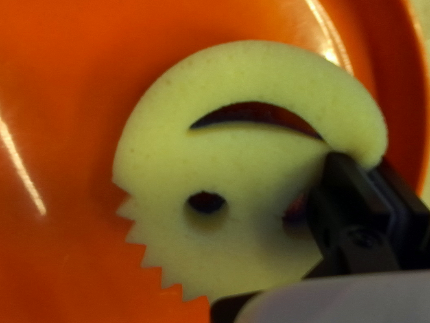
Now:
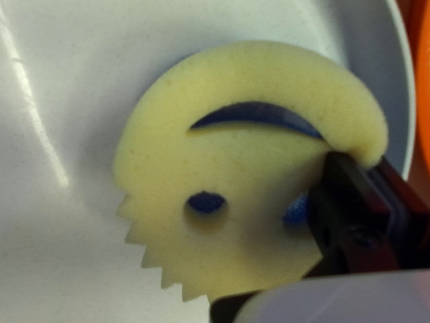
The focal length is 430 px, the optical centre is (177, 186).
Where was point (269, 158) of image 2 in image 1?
moved
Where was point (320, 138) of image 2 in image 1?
moved
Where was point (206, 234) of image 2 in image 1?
moved
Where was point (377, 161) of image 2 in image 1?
on the gripper
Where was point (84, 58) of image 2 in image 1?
out of view
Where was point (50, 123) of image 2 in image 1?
out of view
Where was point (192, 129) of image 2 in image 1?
moved
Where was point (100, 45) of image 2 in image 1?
out of view
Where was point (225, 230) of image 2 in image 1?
moved
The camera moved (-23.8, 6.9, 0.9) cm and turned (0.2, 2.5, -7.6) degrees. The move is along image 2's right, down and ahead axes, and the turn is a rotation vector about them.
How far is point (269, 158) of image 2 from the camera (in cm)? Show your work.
Same point in image 1: it moved, so can't triangulate
Depth by eye ~ 14.7 cm
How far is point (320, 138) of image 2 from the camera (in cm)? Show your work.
Same point in image 1: it moved, so can't triangulate
Depth by eye ~ 14.4 cm
